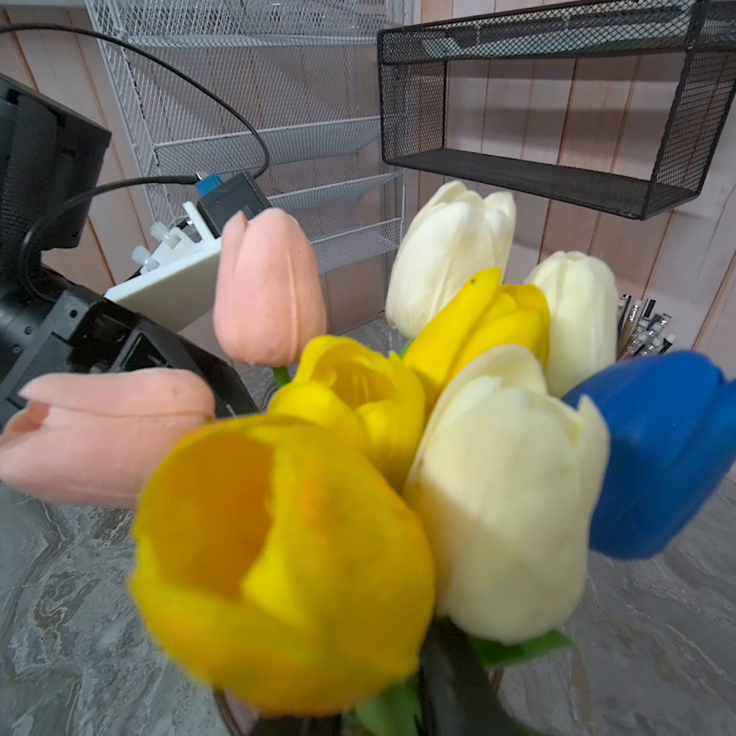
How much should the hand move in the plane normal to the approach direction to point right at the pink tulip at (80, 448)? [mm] 71mm left and 29mm up
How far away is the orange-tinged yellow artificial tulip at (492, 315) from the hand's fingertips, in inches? Approx. 2.6in
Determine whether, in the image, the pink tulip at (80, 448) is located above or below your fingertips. Above
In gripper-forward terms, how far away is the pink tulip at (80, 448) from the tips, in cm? Approx. 1.3cm
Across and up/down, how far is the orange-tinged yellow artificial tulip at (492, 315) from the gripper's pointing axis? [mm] 23mm right and 56mm up
